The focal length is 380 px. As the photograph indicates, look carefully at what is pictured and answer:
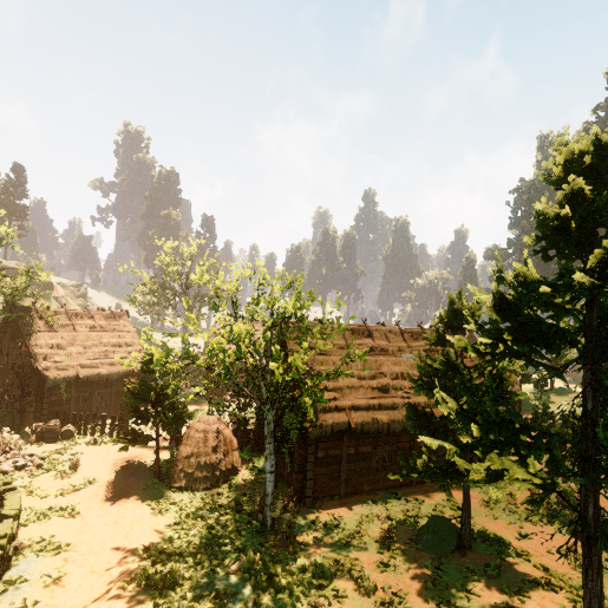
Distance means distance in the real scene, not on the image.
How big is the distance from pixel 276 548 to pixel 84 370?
66.5 ft

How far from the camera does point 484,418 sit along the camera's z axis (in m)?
7.71

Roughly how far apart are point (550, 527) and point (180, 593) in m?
14.7

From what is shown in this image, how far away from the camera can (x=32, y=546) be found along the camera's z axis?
13391 millimetres

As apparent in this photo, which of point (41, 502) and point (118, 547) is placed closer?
point (118, 547)

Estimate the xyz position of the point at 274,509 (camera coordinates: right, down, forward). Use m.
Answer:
(-1.18, 8.82, 15.93)

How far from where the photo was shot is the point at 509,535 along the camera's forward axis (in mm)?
14139

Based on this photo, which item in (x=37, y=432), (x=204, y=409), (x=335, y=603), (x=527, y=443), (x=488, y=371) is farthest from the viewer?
(x=204, y=409)

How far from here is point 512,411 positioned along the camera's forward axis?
24.3ft

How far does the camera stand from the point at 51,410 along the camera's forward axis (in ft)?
83.9

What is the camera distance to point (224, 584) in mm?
11394

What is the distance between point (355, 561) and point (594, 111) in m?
97.3

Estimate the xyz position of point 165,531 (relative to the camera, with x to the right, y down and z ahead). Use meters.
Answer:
(-5.11, 8.63, 14.36)

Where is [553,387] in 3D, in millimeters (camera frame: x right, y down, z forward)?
(31514, 10725, 44804)

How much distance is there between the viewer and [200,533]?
14.2 metres

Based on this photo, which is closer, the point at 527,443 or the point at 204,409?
the point at 527,443

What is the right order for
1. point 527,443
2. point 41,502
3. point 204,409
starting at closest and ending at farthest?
point 527,443 < point 41,502 < point 204,409

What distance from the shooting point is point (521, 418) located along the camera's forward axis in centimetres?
741

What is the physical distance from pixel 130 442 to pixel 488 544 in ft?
50.6

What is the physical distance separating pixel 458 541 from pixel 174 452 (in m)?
14.7

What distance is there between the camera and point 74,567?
12.6 m

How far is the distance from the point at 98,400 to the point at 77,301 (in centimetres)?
5325

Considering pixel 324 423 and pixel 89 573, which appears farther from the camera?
pixel 324 423
